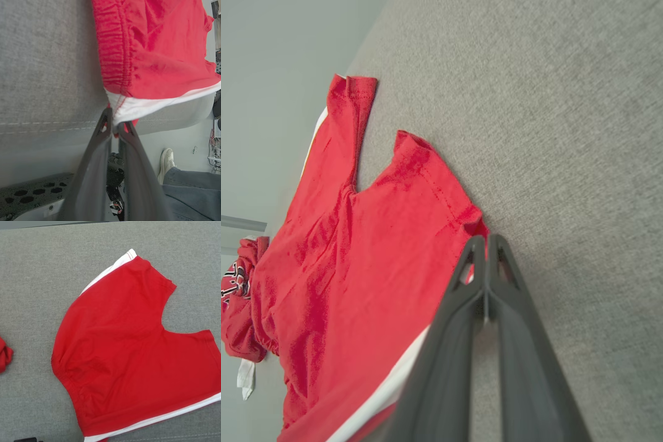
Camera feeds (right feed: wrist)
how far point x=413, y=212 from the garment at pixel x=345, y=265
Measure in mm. 93
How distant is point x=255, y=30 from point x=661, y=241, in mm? 815
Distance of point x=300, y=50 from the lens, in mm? 691
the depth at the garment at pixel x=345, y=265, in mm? 243
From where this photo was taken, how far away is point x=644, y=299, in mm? 88
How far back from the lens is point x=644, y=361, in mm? 86
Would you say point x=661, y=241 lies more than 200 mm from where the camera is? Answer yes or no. no
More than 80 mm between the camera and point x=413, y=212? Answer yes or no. yes
